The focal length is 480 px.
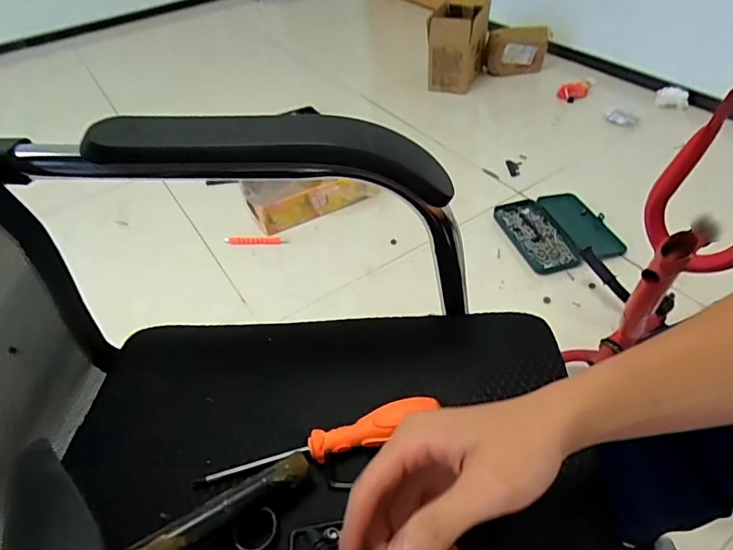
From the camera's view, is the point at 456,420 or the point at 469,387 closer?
the point at 456,420

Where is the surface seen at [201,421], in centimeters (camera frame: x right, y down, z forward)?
(-14.5, 12.9, 41.9)

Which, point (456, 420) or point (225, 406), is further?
point (225, 406)

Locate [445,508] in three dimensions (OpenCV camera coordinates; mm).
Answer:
(38, 111, 228)

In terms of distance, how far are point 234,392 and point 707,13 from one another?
1.562m

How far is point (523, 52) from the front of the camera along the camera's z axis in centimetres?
174.4

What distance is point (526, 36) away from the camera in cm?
172.2

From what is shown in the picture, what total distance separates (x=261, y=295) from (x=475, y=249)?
1.823ft

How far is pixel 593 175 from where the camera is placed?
1431 millimetres

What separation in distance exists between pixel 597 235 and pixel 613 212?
29.1 centimetres

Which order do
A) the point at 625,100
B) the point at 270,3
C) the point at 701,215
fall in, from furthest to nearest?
the point at 270,3 > the point at 625,100 > the point at 701,215

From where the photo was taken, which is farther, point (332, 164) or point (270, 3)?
point (270, 3)

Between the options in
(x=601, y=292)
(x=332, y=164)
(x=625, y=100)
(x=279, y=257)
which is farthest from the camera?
(x=625, y=100)

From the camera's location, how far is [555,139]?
155.5 centimetres

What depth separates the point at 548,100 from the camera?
5.935 feet

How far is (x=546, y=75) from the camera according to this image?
179.0cm

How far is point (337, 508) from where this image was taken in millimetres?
362

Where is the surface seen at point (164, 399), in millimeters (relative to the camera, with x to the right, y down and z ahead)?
(-183, 113, 433)

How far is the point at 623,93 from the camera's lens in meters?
1.613

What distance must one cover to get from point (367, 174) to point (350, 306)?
0.799m

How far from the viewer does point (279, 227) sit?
1.269m

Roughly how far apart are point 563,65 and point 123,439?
189.5 cm

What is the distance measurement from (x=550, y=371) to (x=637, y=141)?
136.9cm
